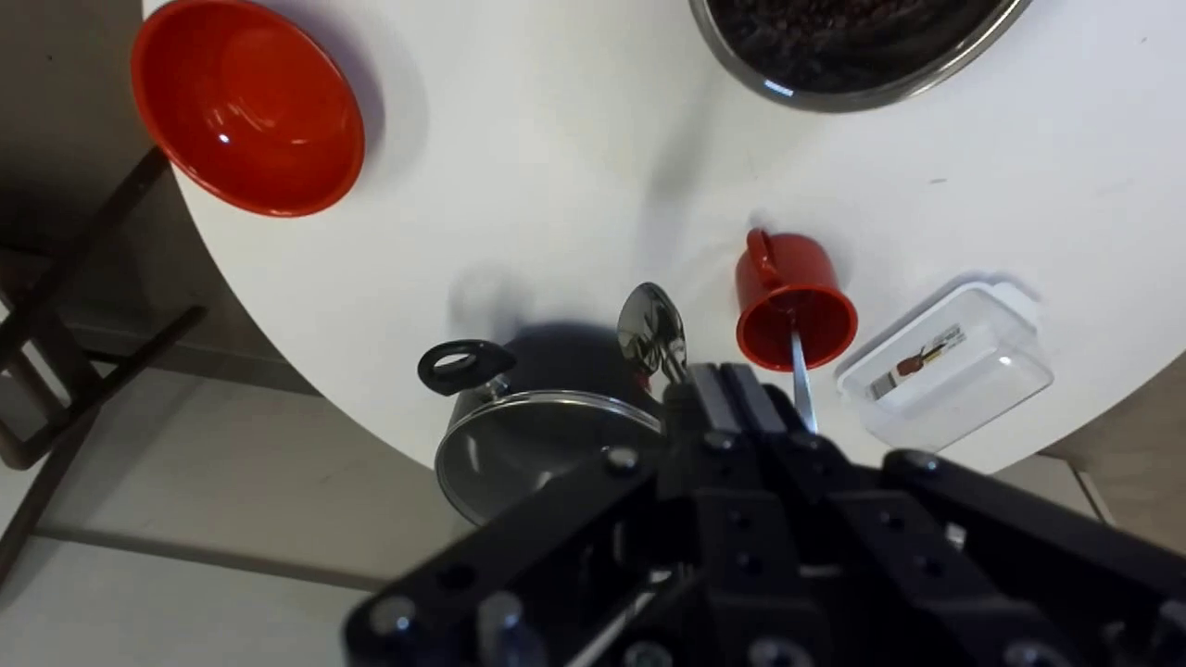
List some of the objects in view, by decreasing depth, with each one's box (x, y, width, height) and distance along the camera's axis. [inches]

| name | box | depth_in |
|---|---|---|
| brown wooden chair | [0, 147, 206, 437] | 46.9 |
| red bowl | [132, 0, 233, 217] | 20.8 |
| red mug | [736, 229, 122, 142] | 20.0 |

